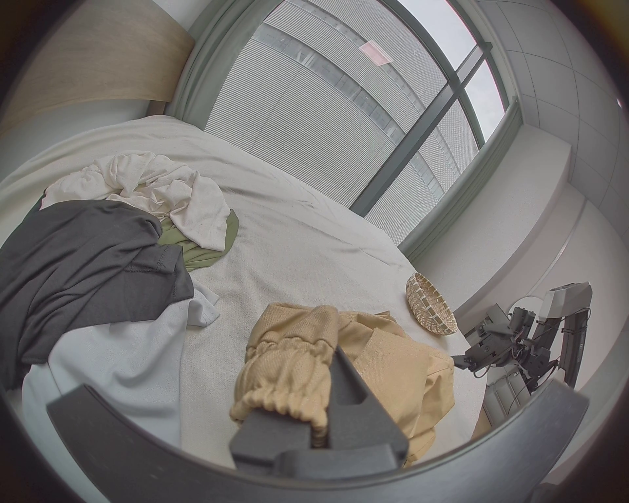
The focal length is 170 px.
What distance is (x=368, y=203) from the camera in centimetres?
138.6

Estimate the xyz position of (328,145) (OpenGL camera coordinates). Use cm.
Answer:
(10.5, 77.9, -111.0)

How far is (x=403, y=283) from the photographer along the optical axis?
713 mm

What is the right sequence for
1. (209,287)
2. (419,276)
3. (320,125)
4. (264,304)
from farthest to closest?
(320,125)
(419,276)
(264,304)
(209,287)

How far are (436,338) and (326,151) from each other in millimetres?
1282

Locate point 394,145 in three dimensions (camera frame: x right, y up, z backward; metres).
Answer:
(0.689, 0.914, -1.218)

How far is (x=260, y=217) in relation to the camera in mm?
408

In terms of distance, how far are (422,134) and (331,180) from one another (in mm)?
865

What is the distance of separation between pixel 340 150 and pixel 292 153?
375 mm

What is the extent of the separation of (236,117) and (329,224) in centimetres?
90.3

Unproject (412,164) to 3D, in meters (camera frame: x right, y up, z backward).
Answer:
(0.856, 0.762, -1.243)

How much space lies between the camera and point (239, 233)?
32.3 centimetres

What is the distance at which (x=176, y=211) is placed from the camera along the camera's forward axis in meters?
0.213

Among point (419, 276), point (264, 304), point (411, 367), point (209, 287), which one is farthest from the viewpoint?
point (419, 276)

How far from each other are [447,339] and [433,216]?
1.426 m

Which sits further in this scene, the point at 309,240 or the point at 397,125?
the point at 397,125

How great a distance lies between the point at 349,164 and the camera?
1.255 m

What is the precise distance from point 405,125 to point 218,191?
1.574 metres

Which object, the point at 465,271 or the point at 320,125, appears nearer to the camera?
the point at 320,125

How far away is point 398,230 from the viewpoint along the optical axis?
1.678 metres

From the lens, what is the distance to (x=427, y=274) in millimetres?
1765

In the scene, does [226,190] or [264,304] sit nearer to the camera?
[264,304]

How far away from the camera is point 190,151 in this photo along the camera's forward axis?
0.437 m
